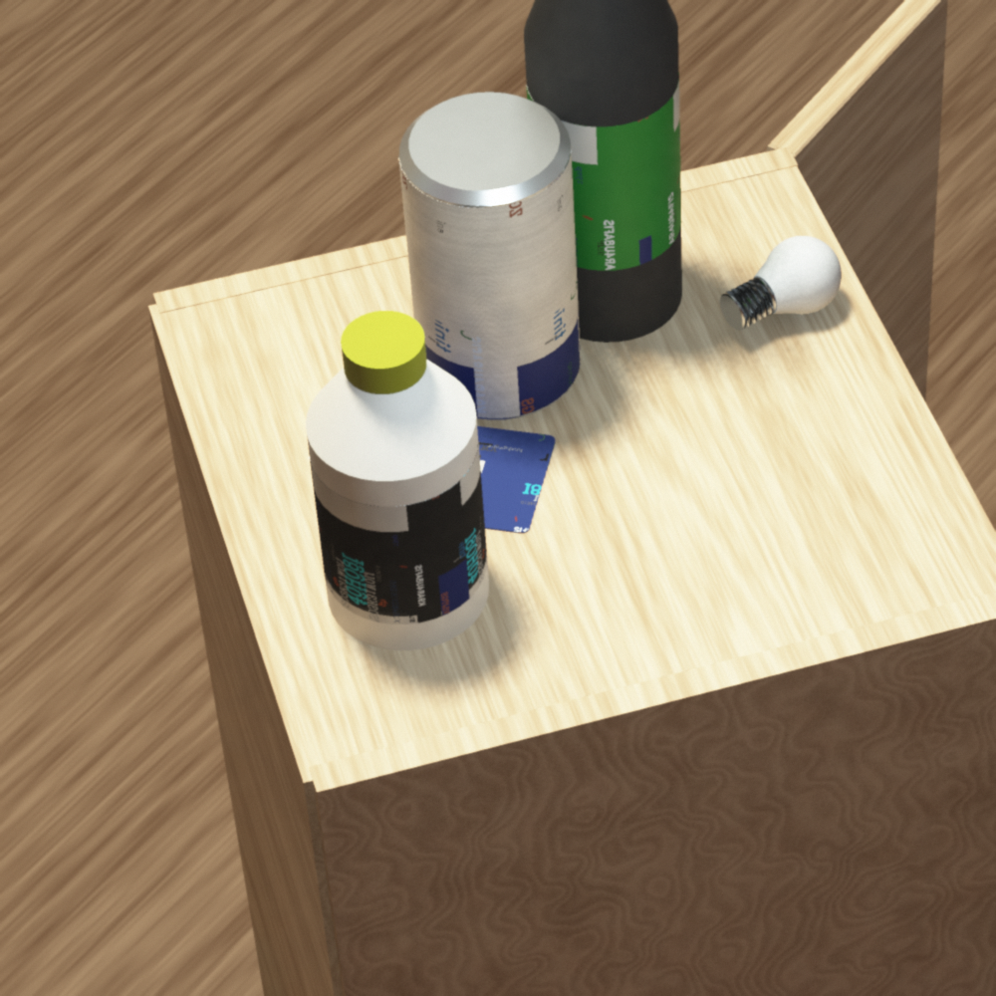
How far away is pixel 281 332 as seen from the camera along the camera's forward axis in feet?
4.703

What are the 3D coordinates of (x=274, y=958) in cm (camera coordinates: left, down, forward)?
(10.7, 22.0, 165.4)

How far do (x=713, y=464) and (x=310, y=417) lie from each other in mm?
187

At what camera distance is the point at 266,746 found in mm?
1395

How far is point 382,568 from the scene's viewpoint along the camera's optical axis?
4.186ft

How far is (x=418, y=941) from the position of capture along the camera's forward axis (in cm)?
134.3

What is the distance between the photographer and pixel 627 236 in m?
1.379

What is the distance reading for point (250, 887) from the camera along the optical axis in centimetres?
170.2

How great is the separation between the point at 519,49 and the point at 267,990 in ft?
2.683

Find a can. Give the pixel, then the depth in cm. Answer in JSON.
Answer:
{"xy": [494, 249], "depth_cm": 132.0}

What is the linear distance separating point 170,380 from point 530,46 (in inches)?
8.48

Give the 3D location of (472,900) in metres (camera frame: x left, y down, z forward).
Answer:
(0.010, 0.155, 1.335)

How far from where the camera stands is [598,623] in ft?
4.308

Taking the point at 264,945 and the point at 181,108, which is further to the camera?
the point at 181,108

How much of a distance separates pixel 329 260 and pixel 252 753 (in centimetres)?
21.3

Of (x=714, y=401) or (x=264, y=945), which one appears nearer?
(x=714, y=401)

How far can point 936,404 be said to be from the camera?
6.873 ft

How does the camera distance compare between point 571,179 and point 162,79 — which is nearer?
point 571,179
